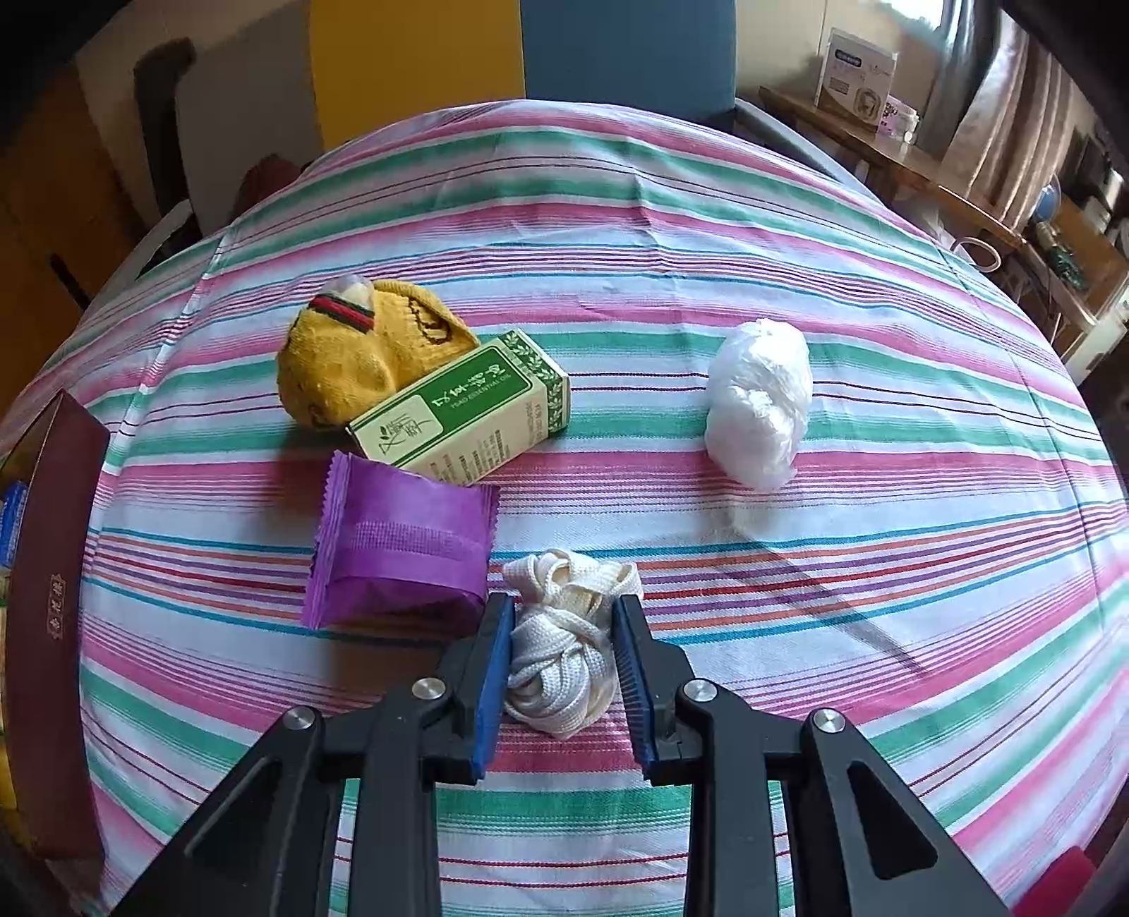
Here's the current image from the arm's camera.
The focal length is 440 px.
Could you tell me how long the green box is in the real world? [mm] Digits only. 64
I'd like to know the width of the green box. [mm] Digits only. 41
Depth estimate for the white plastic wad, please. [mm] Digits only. 130
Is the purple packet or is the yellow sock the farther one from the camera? yellow sock
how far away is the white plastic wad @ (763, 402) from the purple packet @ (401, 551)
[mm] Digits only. 119
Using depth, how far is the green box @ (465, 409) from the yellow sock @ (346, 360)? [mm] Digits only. 47
